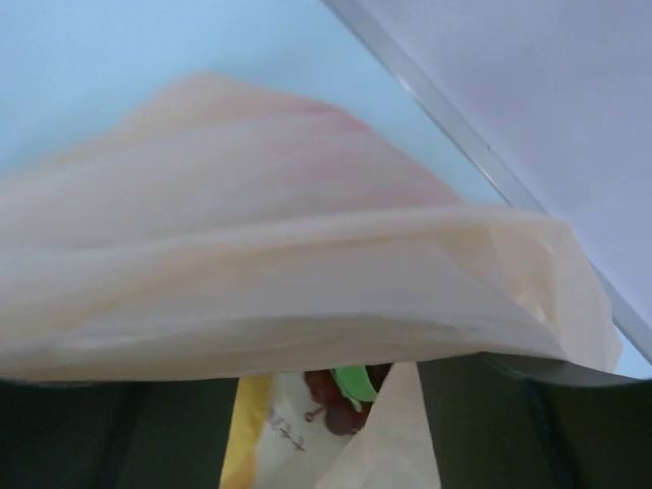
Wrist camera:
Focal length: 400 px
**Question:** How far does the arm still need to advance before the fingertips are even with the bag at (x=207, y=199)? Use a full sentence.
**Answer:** The bag at (x=207, y=199) lies ahead of the gripper tips, along the gripper axis, by 0.101 metres.

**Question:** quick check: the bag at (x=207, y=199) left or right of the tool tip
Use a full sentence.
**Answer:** Measured against the claw, the bag at (x=207, y=199) lies left.

